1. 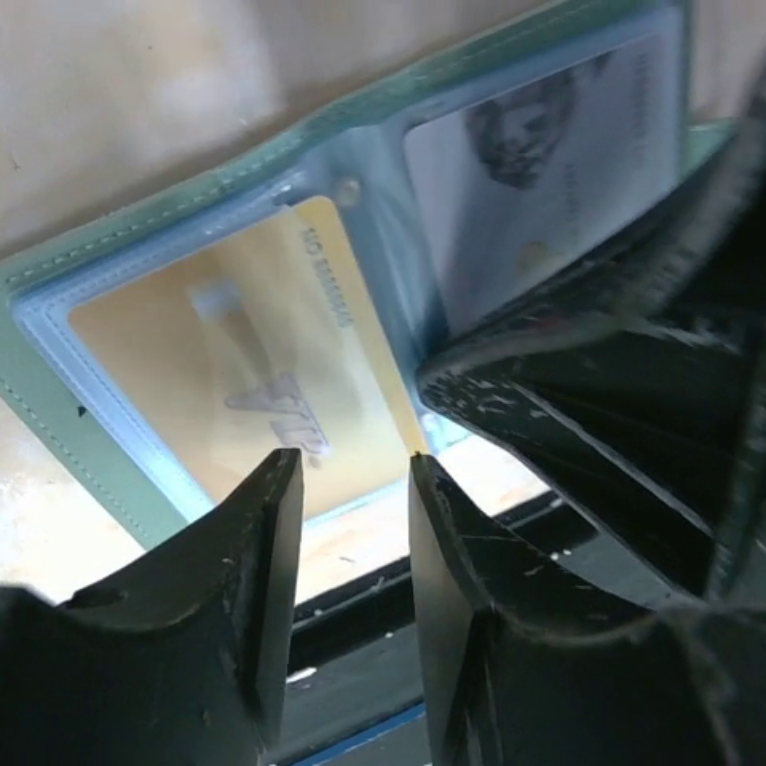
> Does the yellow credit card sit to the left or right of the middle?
Left.
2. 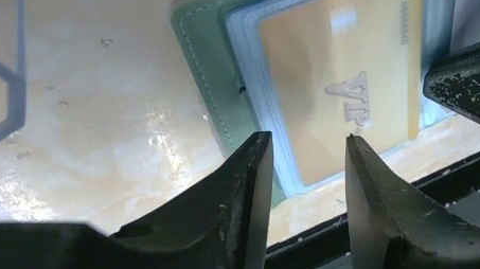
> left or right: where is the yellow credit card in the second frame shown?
Right.
